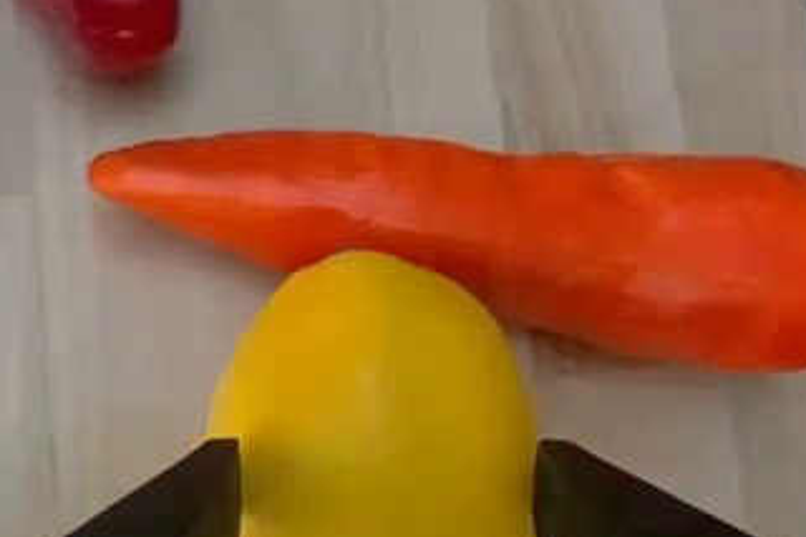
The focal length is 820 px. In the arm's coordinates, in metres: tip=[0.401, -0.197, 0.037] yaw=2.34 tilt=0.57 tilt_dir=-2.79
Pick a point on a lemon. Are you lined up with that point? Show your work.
Lemon: at (371, 475)
Going straight down, the gripper lands at: (397, 472)
Offset right in the picture ≈ -0.004 m
Offset up in the picture ≈ -0.001 m
Picture right, in the arm's axes = (cos(yaw), sin(yaw)) = (cos(2.34), sin(2.34)) = (-0.696, 0.718)
Picture up, in the arm's axes = (-sin(yaw), cos(yaw)) = (-0.718, -0.696)
Move = offset right × picture right + offset up × picture up = -0.004 × (-0.696, 0.718) + (-0.001) × (-0.718, -0.696) = (0.004, -0.002) m
New position = tip + move = (0.401, -0.197) + (0.004, -0.002) = (0.405, -0.199) m
Length of the move = √(0.004² + (-0.002)²) = 0.004 m
Lined up (within 0.02 m)? 0.004 < 0.02, so yes
